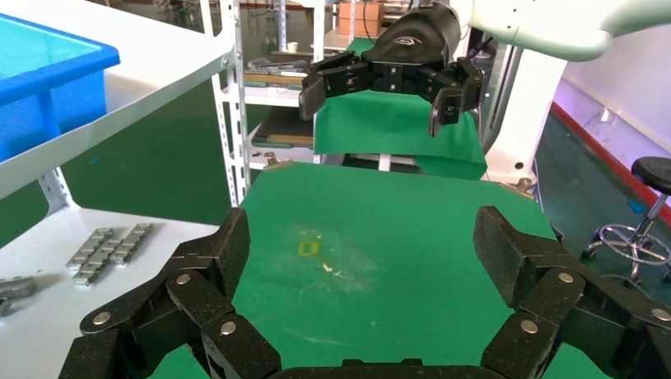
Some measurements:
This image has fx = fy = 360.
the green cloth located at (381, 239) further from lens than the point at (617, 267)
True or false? false
